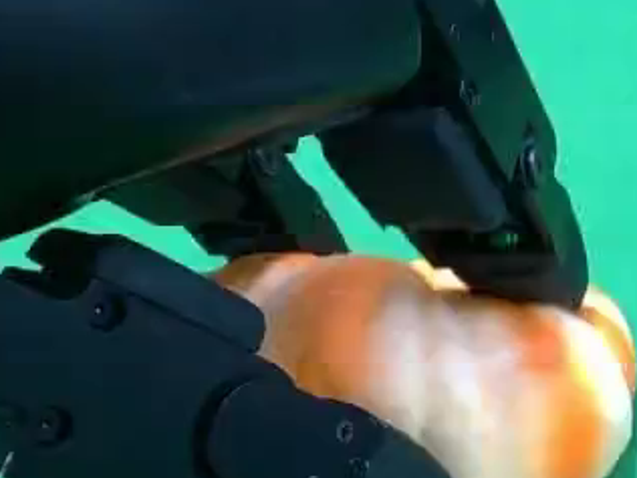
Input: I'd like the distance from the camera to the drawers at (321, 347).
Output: Not in this picture.
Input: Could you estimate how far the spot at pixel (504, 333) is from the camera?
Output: 147 mm.
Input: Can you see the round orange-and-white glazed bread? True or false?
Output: True.
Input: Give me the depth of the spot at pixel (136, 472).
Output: 102 mm.
